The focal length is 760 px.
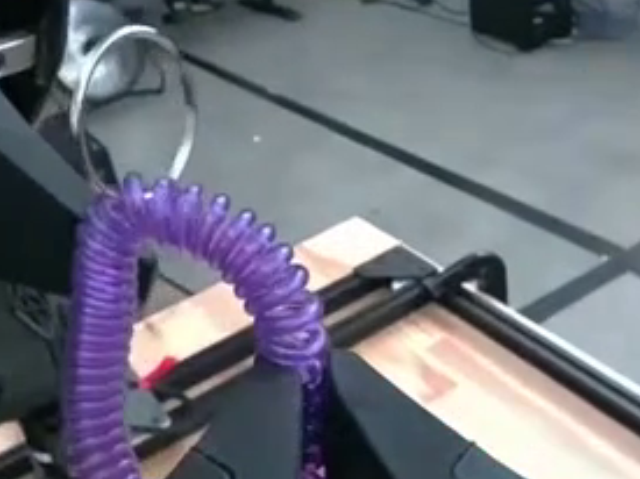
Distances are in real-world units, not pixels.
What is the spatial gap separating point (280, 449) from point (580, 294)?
2.124 m

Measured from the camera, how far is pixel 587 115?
9.696 feet

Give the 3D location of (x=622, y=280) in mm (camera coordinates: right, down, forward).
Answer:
(801, 110, 2102)

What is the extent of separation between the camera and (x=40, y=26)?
19.5 centimetres

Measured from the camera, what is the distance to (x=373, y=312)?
0.725m

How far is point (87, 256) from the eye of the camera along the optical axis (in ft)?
0.369

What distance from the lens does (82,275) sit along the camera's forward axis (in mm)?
112

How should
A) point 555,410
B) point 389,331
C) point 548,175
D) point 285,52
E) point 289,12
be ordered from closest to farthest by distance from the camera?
point 555,410
point 389,331
point 548,175
point 285,52
point 289,12

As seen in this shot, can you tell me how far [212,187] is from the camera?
2.986m

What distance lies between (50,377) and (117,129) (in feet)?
10.655

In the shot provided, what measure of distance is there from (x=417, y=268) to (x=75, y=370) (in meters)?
0.668

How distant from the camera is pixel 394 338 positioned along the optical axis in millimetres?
715

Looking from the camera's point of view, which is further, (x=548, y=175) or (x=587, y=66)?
(x=587, y=66)

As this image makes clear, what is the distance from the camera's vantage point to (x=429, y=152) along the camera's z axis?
2918 mm

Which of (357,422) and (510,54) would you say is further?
(510,54)

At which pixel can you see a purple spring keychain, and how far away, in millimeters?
(105, 338), 110 millimeters

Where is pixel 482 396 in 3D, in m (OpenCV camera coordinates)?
(0.132, 0.130, 0.636)

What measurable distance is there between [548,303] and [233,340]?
5.004ft
